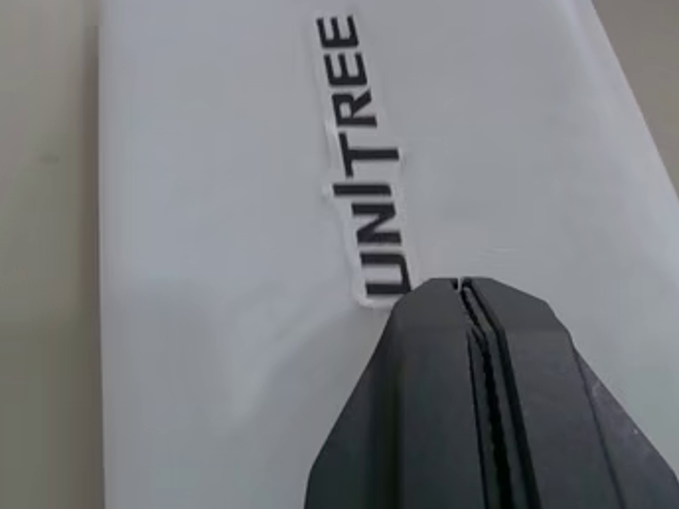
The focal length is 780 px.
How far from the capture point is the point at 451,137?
0.114m

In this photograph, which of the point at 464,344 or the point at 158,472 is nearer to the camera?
the point at 464,344

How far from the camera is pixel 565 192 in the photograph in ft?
0.351

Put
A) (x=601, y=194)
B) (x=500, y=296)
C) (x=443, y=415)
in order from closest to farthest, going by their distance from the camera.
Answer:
(x=443, y=415), (x=500, y=296), (x=601, y=194)

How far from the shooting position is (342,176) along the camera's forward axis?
4.49 inches

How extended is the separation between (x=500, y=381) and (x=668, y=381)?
0.036 meters

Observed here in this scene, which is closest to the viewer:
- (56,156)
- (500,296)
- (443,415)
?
(443,415)

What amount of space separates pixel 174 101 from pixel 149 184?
1.6cm

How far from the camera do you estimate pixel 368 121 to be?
4.64 inches

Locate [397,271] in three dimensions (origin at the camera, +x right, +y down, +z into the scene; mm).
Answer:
(8, 2, 105)

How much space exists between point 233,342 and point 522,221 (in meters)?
0.043

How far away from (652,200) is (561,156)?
0.014 meters

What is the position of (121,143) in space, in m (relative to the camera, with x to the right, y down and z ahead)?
(-0.035, -0.018, 0.131)

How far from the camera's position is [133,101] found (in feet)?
0.440

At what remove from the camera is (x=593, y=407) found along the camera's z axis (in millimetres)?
66

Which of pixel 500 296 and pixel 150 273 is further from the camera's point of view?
pixel 150 273

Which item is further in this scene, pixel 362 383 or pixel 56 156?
pixel 56 156

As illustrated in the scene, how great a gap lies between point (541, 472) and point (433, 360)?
0.050 ft

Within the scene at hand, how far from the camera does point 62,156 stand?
16.1cm

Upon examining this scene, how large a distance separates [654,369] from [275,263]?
0.172 ft

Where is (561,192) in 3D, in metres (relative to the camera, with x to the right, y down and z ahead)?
(0.031, -0.009, 0.107)

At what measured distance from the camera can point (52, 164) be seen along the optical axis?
0.526 feet

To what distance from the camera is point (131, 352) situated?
0.112m
